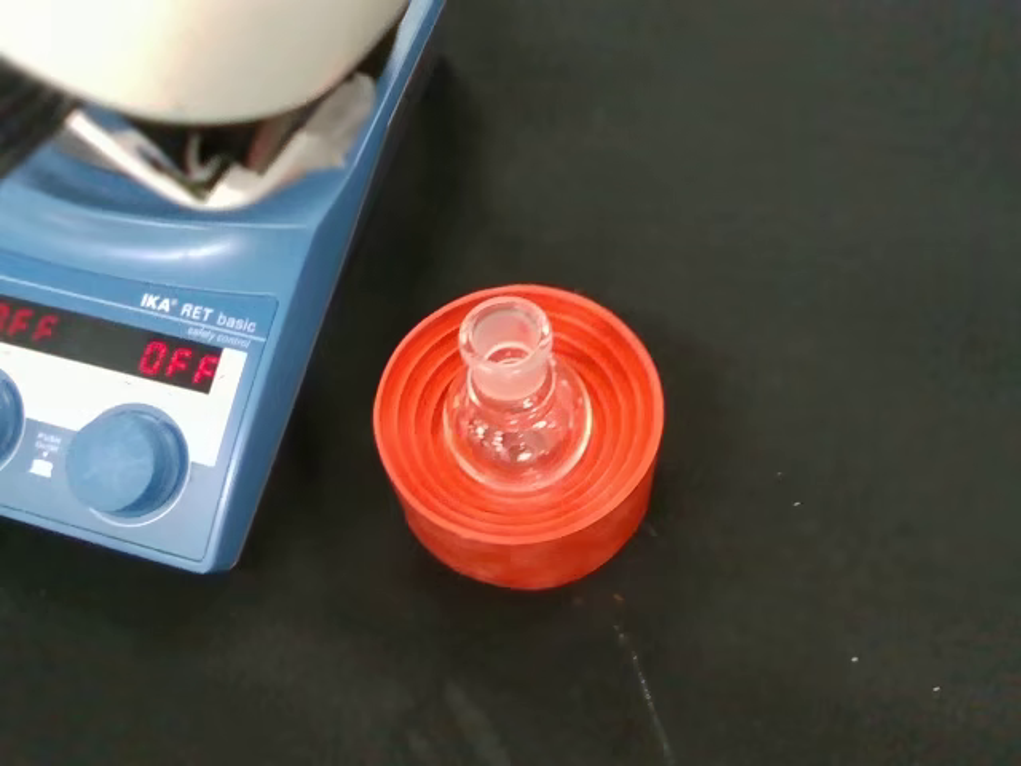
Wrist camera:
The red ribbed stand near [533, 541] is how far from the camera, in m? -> 0.295
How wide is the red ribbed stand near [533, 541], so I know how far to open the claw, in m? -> 0.092
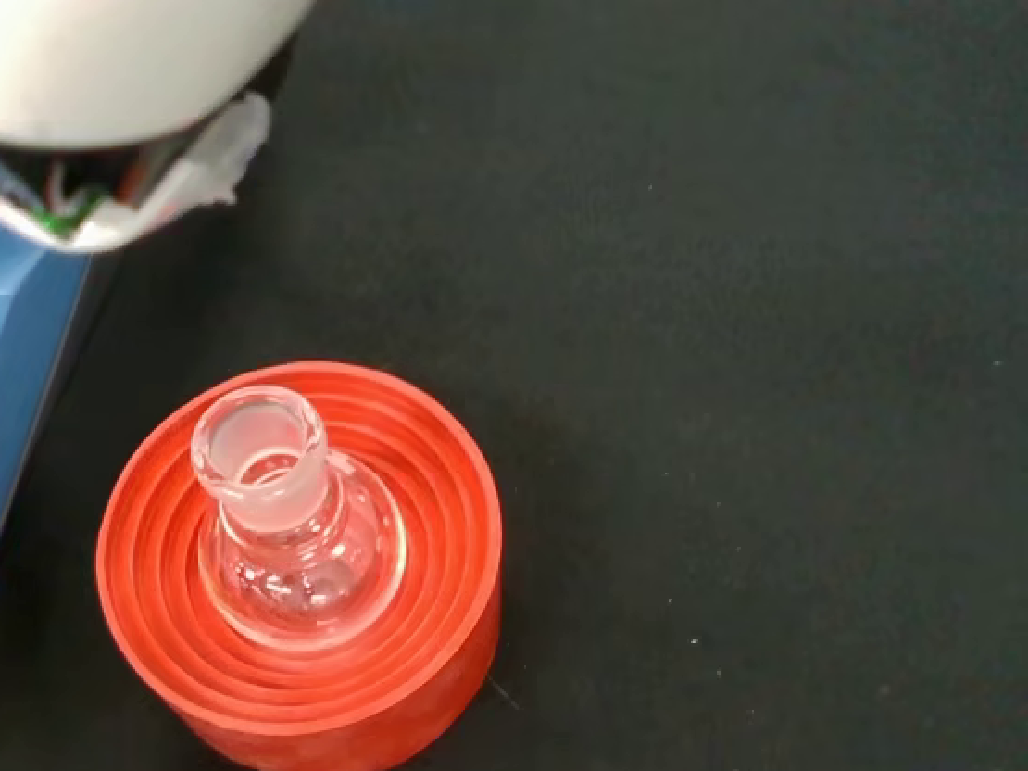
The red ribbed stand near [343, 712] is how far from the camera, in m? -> 0.247
